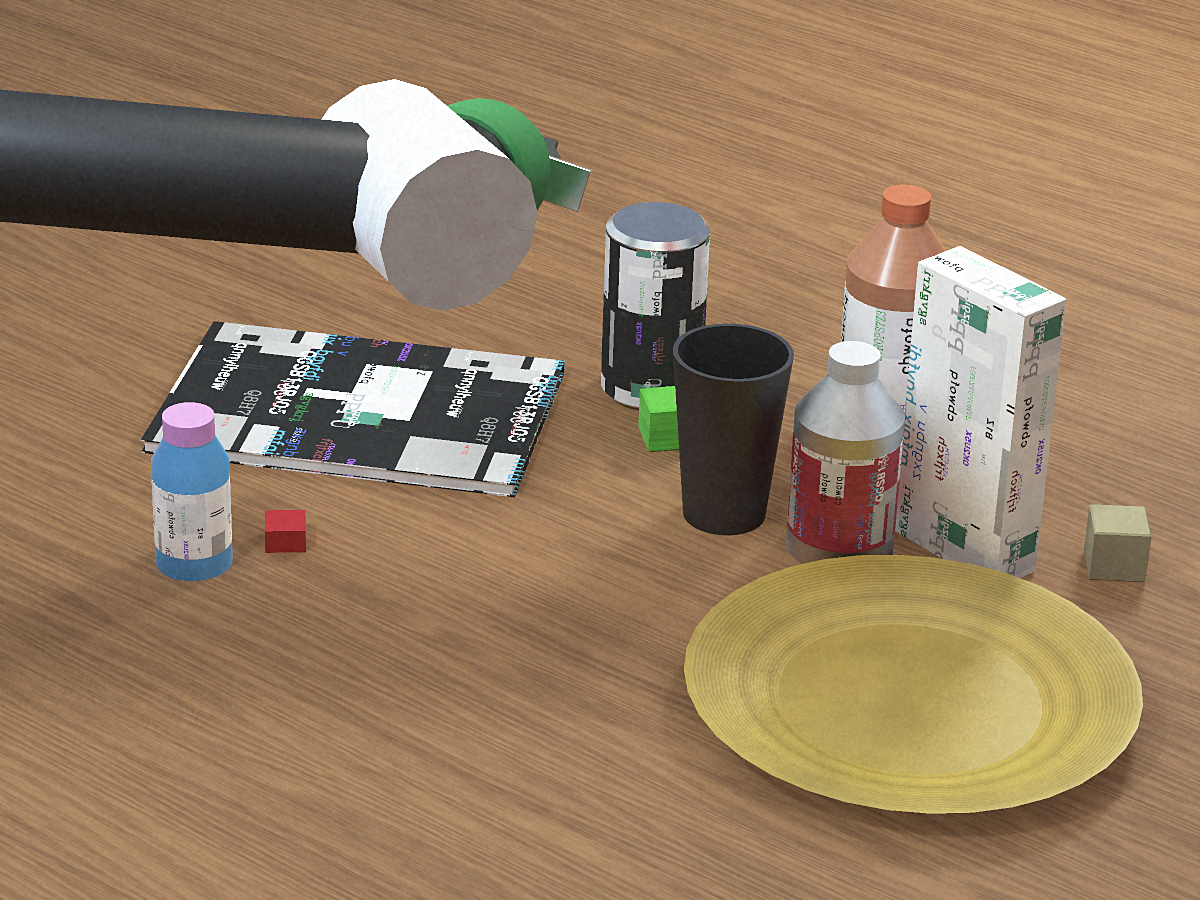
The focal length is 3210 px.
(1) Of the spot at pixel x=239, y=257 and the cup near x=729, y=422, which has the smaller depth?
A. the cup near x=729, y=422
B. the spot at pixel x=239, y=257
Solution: A
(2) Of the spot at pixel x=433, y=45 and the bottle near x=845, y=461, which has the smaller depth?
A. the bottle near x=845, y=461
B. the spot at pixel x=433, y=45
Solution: A
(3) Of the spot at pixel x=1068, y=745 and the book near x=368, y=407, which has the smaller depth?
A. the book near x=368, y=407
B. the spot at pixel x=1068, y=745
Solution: B
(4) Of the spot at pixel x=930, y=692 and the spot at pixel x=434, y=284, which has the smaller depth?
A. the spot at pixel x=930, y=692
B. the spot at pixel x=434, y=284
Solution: B
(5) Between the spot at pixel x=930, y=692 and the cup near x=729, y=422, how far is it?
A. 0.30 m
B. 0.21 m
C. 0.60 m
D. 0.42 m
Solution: B
